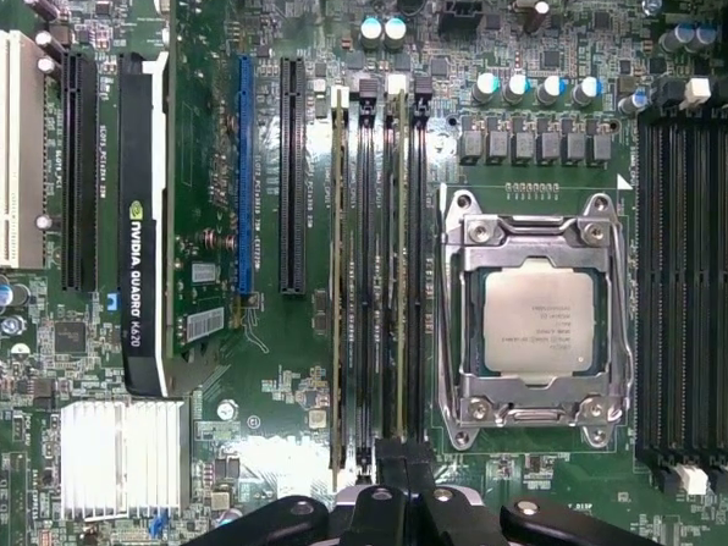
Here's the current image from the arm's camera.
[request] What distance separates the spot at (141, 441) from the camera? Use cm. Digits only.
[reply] 18.0
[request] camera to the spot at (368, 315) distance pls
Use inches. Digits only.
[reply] 7.5
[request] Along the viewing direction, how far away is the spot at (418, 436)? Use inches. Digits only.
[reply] 7.5
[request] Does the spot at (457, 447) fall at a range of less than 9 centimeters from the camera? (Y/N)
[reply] N
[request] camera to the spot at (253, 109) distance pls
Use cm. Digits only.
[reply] 19.1
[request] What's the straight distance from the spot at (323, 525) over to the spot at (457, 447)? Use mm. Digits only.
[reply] 104
